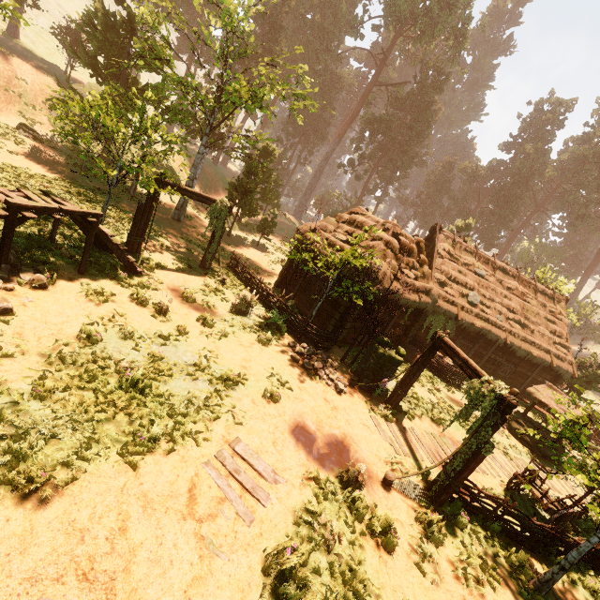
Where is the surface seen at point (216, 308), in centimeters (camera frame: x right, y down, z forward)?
(-345, 37, 1232)

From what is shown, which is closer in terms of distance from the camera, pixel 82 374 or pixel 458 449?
pixel 82 374

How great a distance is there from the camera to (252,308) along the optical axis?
14047mm

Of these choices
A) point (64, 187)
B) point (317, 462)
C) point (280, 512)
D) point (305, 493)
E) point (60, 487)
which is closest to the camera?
point (60, 487)

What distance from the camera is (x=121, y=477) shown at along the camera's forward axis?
16.0ft

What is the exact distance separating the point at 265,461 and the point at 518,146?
6981cm

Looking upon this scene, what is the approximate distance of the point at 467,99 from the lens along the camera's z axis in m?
78.6

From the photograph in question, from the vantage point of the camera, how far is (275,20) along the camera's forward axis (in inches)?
1526

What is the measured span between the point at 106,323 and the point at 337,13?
5692 centimetres

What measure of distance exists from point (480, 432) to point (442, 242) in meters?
15.8

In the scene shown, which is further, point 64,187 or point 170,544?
point 64,187

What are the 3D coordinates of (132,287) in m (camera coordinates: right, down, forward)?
(-5.87, -0.44, 10.53)

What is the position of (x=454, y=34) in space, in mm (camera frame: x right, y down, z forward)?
(20048, -34552, 39000)

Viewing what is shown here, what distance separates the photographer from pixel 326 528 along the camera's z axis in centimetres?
573

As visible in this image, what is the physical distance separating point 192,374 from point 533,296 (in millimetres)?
24482

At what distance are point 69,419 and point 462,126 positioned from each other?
96.1 m

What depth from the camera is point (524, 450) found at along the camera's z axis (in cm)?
1420

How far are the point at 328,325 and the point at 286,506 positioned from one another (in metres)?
9.90

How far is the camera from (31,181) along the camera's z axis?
1388 centimetres

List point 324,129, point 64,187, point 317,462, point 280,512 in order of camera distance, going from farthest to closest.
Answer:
point 324,129 > point 64,187 > point 317,462 > point 280,512

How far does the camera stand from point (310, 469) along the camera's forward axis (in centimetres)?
714

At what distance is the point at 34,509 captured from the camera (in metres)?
4.11

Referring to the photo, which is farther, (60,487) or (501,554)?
(501,554)
